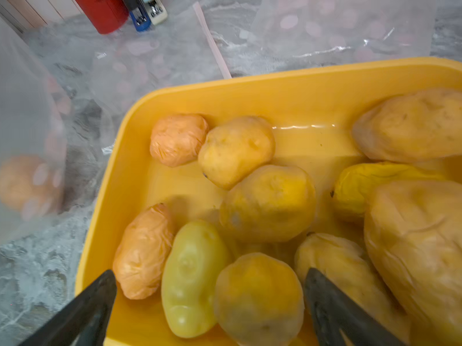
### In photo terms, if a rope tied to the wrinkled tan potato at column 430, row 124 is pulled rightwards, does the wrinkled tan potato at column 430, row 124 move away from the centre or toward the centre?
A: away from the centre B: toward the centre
A

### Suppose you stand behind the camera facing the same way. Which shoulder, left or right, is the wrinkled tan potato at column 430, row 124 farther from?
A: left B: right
A

